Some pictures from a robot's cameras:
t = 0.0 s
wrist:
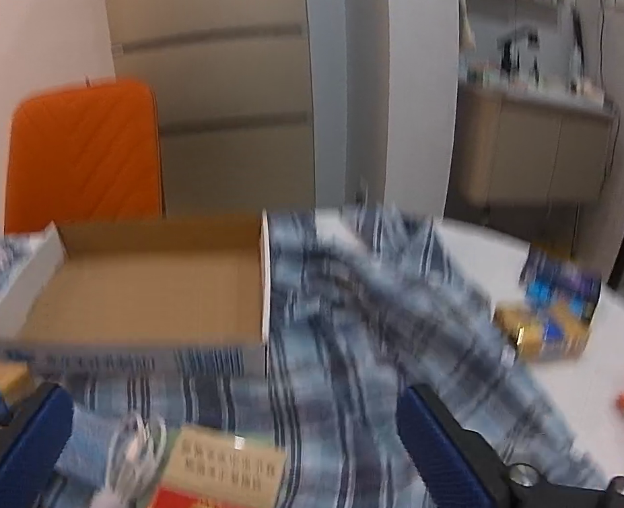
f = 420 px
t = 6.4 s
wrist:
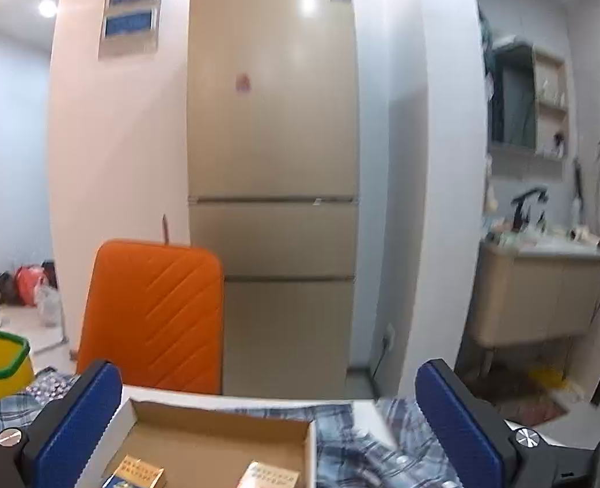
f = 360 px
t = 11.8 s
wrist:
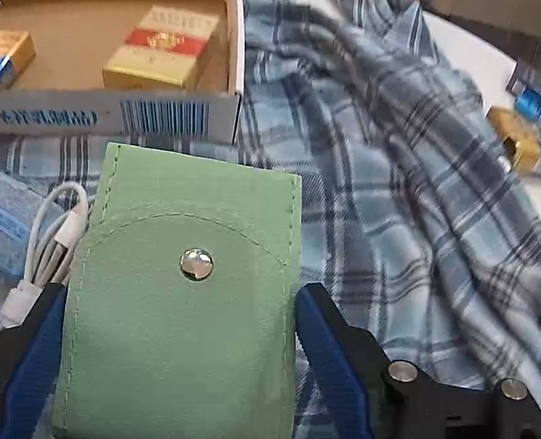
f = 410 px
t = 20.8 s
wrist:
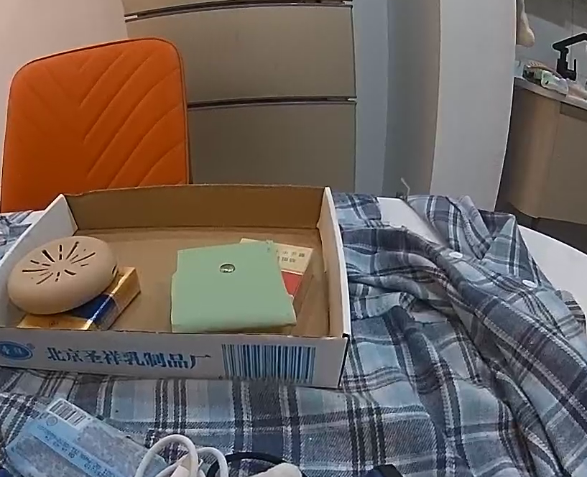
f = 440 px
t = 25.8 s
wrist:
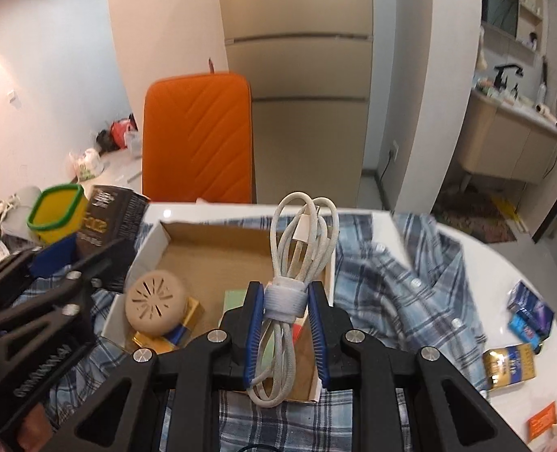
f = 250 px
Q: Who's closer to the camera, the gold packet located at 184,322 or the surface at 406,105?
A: The gold packet located at 184,322.
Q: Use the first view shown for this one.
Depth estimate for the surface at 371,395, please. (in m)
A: Approx. 0.28 m.
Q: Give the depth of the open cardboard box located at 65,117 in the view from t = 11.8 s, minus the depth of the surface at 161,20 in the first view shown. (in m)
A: -0.67 m.
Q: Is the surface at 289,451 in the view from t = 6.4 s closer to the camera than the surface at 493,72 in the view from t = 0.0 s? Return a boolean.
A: True
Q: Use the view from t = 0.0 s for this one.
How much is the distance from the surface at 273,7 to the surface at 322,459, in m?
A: Approx. 1.02 m.
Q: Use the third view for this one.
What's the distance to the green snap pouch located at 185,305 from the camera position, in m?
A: Approx. 0.11 m.
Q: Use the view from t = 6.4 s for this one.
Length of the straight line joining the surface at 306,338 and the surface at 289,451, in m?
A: Approx. 0.78 m.
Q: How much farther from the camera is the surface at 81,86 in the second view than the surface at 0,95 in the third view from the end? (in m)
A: 1.19 m.
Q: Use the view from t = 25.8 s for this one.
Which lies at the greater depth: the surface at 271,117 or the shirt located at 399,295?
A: The surface at 271,117.
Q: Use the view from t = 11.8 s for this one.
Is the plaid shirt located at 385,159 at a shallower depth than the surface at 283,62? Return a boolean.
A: True
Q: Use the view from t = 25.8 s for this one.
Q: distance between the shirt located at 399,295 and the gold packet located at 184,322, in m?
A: Approx. 0.24 m.
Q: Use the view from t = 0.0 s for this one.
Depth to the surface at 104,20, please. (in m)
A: Approx. 1.23 m.
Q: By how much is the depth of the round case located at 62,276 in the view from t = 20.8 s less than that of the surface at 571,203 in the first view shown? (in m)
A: 1.57 m.
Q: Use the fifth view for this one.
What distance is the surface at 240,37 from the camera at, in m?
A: Approx. 0.67 m.
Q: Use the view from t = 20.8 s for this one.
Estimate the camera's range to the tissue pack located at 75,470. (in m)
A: Approx. 0.15 m.
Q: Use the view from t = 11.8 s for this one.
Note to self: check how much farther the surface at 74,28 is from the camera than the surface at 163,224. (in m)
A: Approx. 0.17 m.
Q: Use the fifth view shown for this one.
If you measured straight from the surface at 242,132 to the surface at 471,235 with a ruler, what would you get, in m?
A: Approx. 1.47 m.
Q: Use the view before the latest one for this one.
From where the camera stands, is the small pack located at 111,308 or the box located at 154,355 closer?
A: The box.
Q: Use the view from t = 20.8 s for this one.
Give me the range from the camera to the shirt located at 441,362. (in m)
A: Approx. 0.24 m.
